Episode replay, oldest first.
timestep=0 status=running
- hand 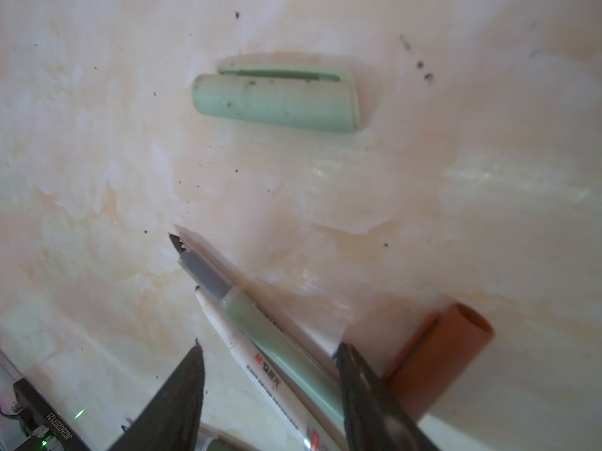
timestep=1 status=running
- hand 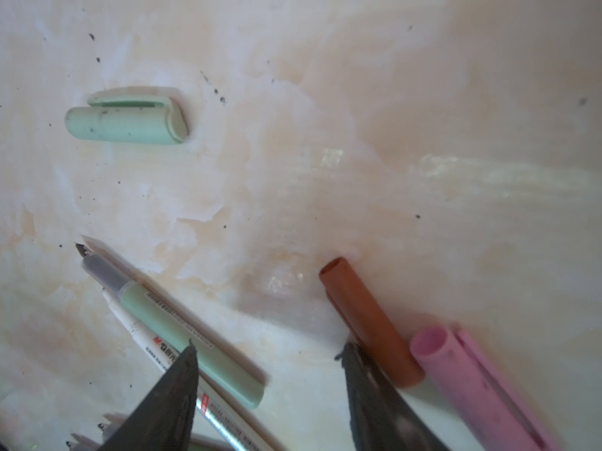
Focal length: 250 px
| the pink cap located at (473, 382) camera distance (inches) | 3 |
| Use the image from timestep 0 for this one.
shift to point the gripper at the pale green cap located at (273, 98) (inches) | right: 0, up: 3 |
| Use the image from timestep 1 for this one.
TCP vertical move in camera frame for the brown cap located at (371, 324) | up |
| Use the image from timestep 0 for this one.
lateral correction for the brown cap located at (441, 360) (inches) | right: 2 |
